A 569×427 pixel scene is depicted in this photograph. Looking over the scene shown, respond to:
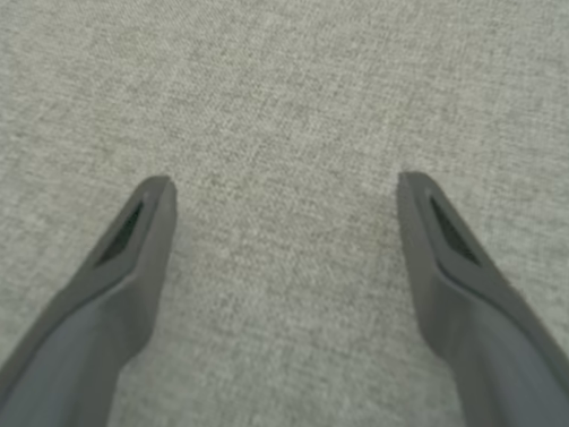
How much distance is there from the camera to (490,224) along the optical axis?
0.108 m

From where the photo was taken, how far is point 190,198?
0.112 m

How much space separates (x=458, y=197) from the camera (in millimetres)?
112

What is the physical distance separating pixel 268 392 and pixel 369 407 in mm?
16

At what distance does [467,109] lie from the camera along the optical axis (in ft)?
0.413

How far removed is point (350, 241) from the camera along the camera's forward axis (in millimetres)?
106

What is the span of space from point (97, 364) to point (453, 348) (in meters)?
0.050

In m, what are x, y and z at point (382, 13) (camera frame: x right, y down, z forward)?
(0.027, -0.055, 0.148)

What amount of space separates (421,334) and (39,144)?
88mm

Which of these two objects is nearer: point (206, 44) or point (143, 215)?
point (143, 215)

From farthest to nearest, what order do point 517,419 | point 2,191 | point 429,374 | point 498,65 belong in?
1. point 498,65
2. point 2,191
3. point 429,374
4. point 517,419

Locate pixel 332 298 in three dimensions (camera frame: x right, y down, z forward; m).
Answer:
(0.008, 0.015, 0.100)

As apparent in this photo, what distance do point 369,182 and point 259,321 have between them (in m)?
0.036

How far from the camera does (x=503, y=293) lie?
79 millimetres

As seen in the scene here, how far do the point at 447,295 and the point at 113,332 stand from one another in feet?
0.156

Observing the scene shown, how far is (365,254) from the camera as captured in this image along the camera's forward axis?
4.13 inches

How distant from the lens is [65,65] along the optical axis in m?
0.136

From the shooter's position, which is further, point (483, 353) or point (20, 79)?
point (20, 79)

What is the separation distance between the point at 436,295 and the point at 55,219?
0.073 meters

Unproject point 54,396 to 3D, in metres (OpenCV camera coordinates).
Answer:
(-0.027, 0.021, 0.067)

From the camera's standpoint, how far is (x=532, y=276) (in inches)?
4.02

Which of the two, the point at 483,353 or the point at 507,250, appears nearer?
the point at 483,353

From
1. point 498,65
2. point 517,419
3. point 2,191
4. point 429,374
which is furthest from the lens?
point 498,65
